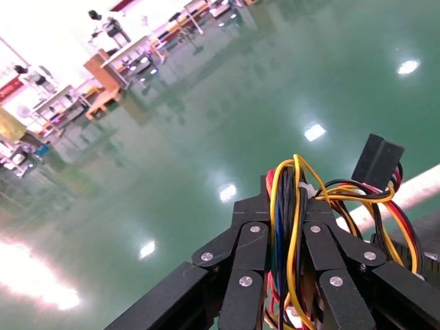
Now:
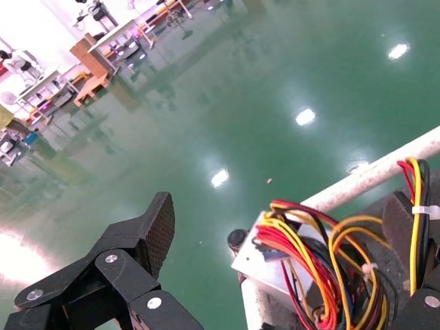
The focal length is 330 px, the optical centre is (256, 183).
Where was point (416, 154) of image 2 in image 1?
out of view
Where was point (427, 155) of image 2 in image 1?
out of view
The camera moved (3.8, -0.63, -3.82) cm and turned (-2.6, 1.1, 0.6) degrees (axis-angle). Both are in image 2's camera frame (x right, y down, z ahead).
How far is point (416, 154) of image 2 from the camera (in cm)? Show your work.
Same point in image 1: out of view, so can't triangulate
Depth ≈ 38.2 cm
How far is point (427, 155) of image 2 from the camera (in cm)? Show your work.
Same point in image 1: out of view, so can't triangulate
Depth ≈ 38.1 cm
